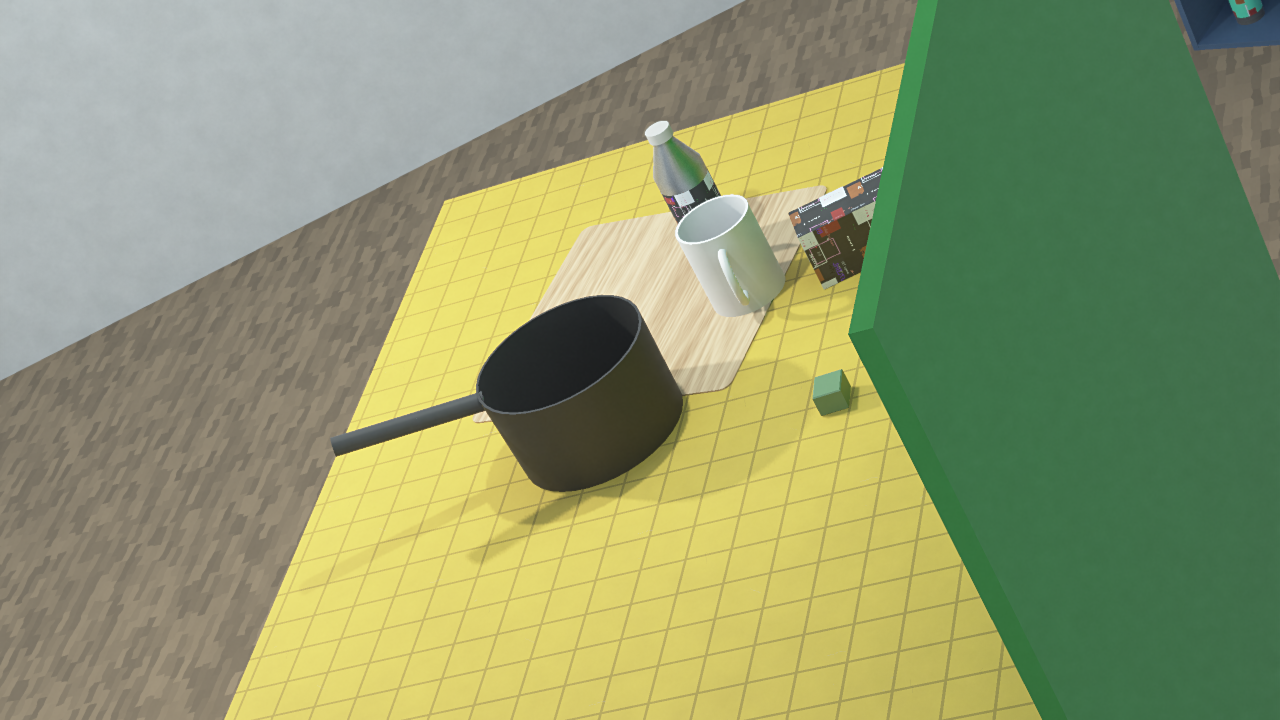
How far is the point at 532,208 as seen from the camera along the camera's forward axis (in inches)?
139.36

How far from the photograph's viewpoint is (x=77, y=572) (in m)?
4.929

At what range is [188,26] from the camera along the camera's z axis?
17.784ft

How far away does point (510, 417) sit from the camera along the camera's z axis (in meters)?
2.920

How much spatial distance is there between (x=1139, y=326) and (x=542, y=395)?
698 mm

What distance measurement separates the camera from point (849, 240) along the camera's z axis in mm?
3039

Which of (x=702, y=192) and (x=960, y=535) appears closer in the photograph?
(x=960, y=535)

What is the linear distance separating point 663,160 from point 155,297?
9.033 ft

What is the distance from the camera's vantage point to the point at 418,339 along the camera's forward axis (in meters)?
3.395

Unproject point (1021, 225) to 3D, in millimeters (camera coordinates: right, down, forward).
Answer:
(342, -120, 2454)

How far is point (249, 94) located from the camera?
5.510m

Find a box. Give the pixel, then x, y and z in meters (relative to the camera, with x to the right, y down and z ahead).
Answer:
[838, 229], at (0.220, -0.144, 3.030)

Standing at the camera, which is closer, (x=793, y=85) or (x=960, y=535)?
(x=960, y=535)

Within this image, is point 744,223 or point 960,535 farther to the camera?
point 744,223

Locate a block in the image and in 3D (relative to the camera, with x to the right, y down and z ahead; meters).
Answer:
(831, 392), at (0.199, 0.034, 2.851)

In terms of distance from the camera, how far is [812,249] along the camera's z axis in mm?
3039

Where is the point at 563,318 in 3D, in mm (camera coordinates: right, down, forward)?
(-86, -46, 3063)

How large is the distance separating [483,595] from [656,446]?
0.249 meters

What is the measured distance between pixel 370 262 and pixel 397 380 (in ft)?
6.845
